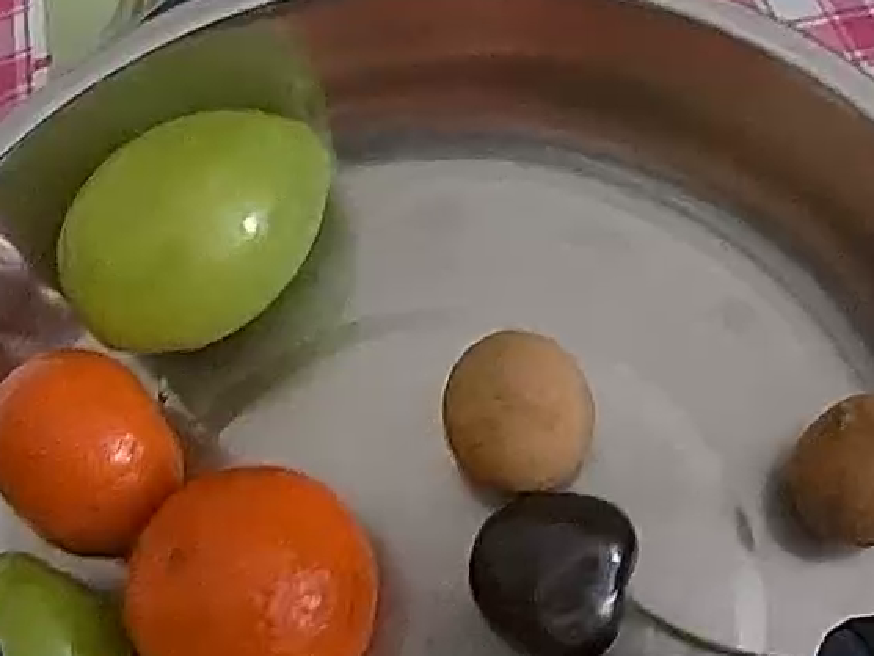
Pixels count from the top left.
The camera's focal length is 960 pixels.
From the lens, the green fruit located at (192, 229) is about 6.2 inches away.
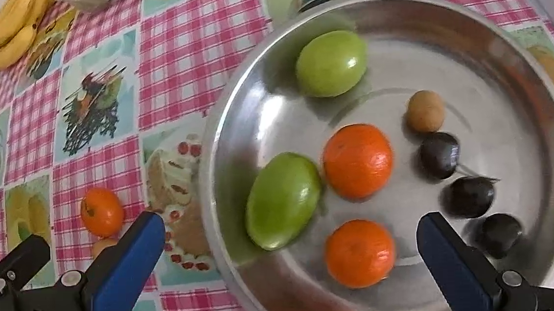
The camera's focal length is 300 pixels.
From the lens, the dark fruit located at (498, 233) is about 5.3 inches away.
